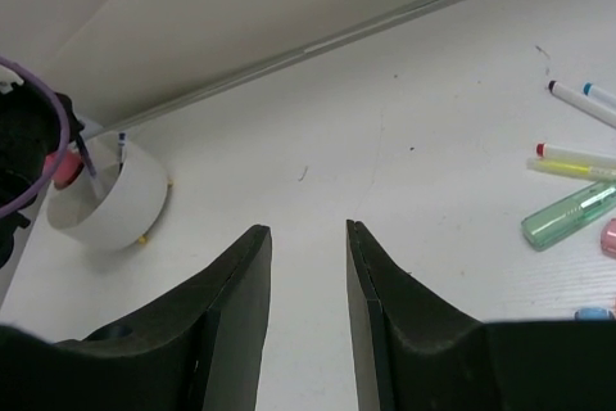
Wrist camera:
fingertip distance (the red-capped pen seen at (612, 163)): 370 millimetres
